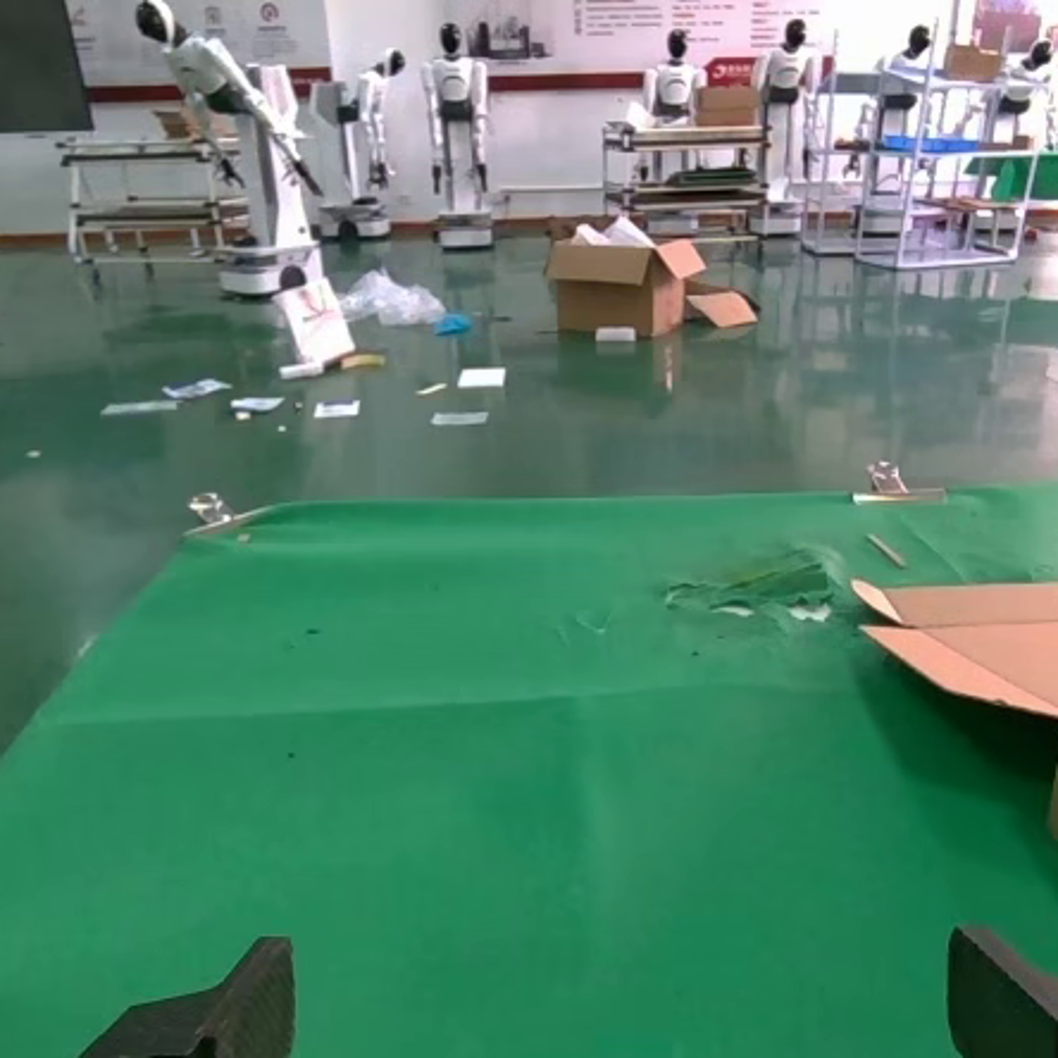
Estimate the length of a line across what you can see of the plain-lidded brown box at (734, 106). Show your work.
Actual span ≈ 31.6 cm
Opposite edges: (699, 106), (758, 106)
Span in the image = 758 - 699 = 59 px
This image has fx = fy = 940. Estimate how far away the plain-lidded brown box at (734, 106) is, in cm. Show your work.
Distance = focal length · actual span / span in the image = 940 · 31.6 / 59 = 503.5 cm
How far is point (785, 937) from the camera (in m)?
0.37
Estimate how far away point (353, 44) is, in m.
5.19
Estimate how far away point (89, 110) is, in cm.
484.7
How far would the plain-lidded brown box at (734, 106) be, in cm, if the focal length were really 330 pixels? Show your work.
Distance = focal length · actual span / span in the image = 330 · 31.6 / 59 = 176.7 cm
